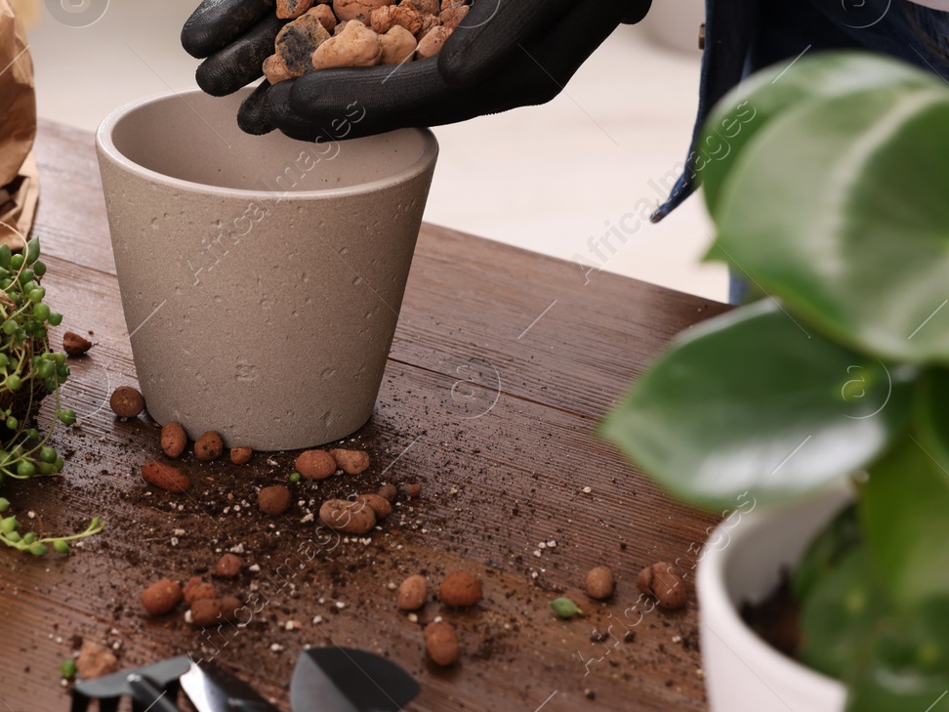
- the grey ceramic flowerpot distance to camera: 77cm.
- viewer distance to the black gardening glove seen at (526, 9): 82cm.
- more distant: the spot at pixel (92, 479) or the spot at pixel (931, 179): The spot at pixel (92, 479).
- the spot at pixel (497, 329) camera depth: 89cm.
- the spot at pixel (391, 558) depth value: 73cm.
